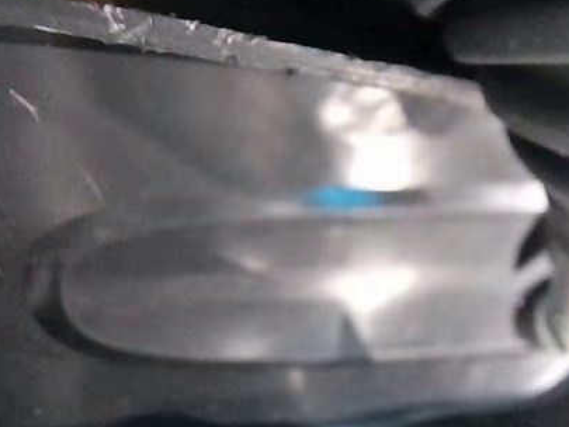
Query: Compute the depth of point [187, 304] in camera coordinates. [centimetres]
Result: Approximately 15.5 cm.
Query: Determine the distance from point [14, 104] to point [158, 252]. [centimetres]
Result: Approximately 5.4 cm.
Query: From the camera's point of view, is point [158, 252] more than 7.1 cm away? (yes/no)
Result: Yes.
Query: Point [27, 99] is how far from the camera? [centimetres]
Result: Approximately 11.6 cm.
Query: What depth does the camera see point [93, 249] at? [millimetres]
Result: Approximately 140 mm.
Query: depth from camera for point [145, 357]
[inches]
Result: Approximately 6.2 in.
